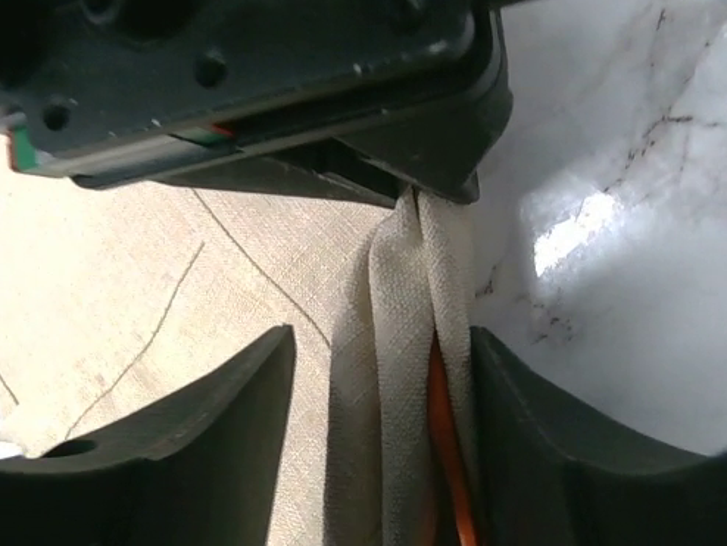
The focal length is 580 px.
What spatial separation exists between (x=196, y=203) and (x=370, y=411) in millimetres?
111

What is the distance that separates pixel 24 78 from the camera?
6.4 centimetres

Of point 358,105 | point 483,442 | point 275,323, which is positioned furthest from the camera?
point 275,323

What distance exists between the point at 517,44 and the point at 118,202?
0.167 metres

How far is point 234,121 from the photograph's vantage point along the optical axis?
0.069 meters

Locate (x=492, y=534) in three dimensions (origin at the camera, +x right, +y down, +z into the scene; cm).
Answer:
(2.4, 4.9, 10.6)

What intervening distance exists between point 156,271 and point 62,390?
0.089 metres

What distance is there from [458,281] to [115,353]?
0.554 feet

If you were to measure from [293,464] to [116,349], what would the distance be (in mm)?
98

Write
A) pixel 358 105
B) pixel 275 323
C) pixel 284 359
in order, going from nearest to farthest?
pixel 358 105, pixel 284 359, pixel 275 323

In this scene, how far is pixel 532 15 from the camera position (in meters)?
0.137

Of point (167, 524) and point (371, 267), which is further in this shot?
point (371, 267)

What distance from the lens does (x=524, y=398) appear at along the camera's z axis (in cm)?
9.5

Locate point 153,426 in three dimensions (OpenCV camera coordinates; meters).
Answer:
(-0.031, 0.023, 0.087)

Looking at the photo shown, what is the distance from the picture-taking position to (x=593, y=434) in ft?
0.257

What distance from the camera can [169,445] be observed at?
0.258ft

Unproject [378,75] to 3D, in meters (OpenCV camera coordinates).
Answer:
(0.001, -0.018, 0.052)

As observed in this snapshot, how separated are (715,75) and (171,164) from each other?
0.111 m

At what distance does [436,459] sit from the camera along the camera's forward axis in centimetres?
13.0

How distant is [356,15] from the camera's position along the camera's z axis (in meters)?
0.050

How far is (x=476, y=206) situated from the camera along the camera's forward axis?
0.491 feet

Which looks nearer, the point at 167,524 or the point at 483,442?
the point at 167,524

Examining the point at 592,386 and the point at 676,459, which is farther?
the point at 592,386
